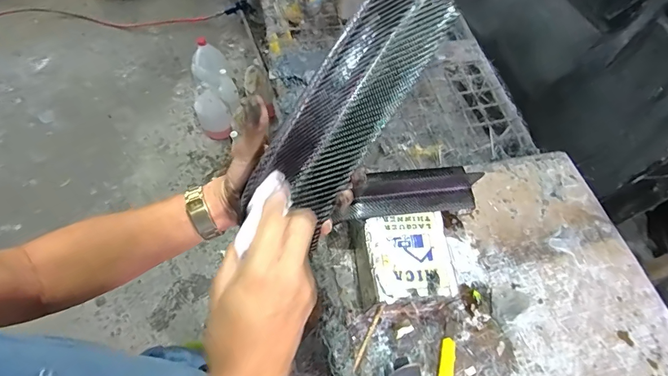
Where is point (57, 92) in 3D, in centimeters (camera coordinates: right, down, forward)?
(-130.9, -45.0, 181.0)

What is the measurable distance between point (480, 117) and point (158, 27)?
6.188 feet

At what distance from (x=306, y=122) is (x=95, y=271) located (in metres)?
0.259

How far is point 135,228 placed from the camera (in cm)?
38.6

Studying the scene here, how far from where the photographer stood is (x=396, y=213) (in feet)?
2.341

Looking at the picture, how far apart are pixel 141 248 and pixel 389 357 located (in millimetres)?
473

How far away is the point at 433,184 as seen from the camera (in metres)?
0.736

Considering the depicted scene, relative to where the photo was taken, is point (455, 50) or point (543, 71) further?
point (543, 71)

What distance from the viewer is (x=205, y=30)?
211.5 centimetres

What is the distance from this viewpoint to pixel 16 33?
2.010 metres

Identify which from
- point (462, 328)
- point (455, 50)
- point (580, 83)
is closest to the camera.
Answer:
point (462, 328)

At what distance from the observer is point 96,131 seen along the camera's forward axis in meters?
1.777

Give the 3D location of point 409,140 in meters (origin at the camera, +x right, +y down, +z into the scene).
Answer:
(0.188, -0.119, 0.954)

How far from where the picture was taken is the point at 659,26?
1288 millimetres

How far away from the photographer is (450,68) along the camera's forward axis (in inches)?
42.64

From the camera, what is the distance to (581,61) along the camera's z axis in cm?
149.9

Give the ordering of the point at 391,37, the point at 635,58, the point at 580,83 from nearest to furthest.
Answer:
the point at 391,37, the point at 635,58, the point at 580,83

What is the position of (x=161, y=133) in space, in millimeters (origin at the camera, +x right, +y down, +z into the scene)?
(-813, -257, 1806)

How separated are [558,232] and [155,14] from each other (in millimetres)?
2269

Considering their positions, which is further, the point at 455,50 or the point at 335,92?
the point at 455,50

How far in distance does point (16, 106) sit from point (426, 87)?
1858 mm

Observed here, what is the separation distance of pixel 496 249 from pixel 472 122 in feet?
1.161

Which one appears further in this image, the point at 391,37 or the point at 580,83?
the point at 580,83
